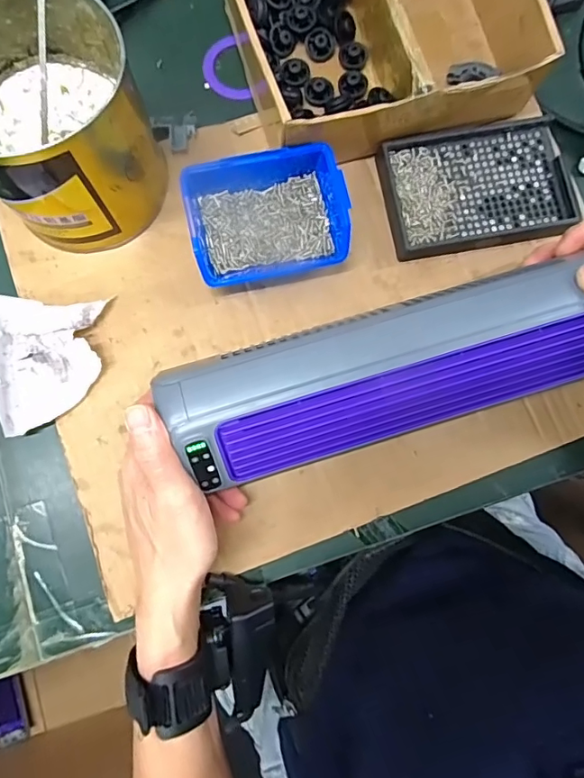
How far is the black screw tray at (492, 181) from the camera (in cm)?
40.1
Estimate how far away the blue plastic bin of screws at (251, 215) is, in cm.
37.6
